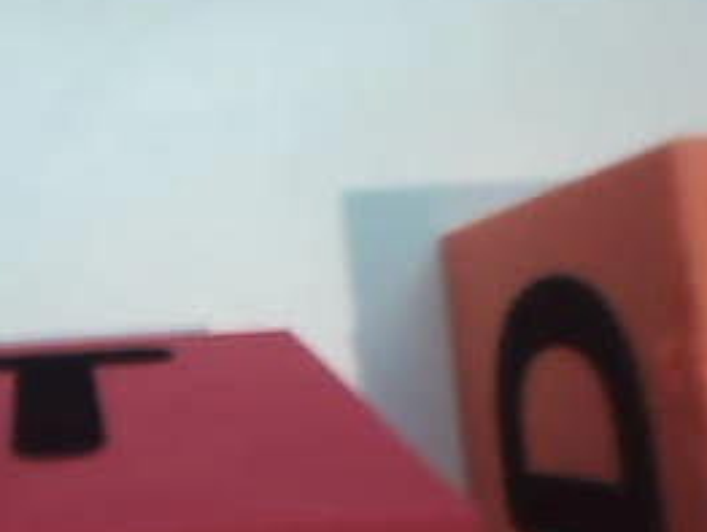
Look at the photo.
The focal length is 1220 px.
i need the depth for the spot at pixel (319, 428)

9.0 cm.

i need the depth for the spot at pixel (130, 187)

13.8 cm.

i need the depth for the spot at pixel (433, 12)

15.1 cm.

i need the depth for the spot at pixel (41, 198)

13.5 cm.

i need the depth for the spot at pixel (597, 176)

11.1 cm.

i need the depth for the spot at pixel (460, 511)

7.4 cm.

